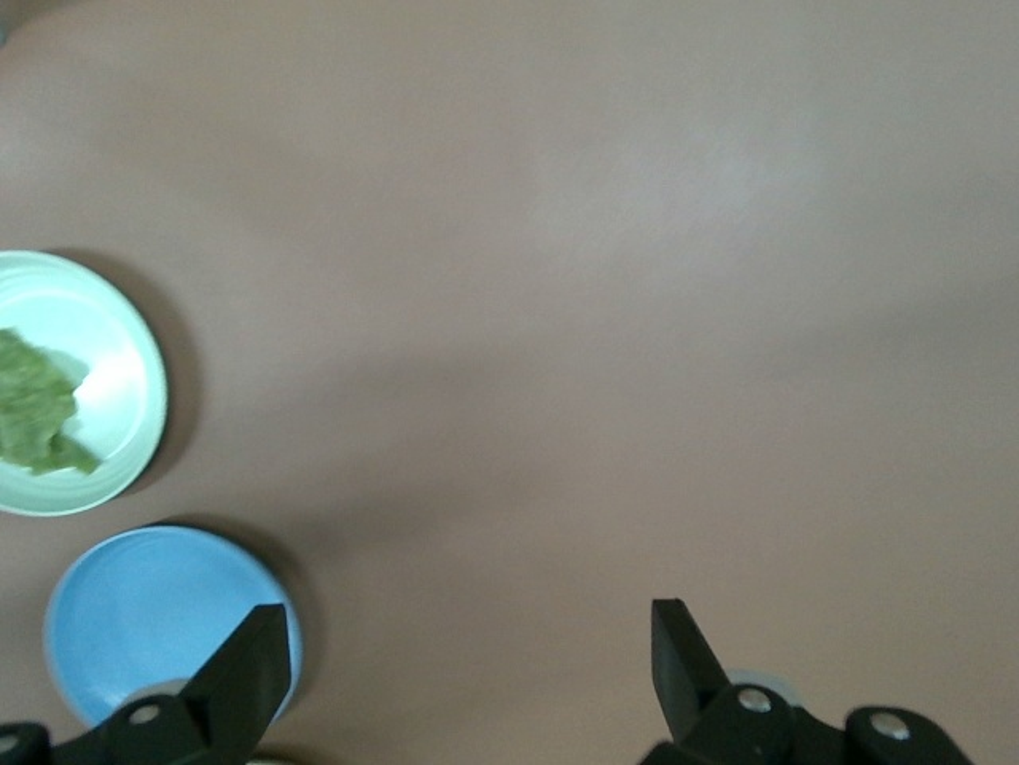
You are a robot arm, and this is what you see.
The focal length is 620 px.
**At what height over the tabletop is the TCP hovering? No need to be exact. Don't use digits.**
thirty-two centimetres

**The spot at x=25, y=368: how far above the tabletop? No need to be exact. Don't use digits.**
two centimetres

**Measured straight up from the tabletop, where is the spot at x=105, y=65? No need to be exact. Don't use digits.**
zero centimetres

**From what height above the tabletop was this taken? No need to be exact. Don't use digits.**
forty-seven centimetres

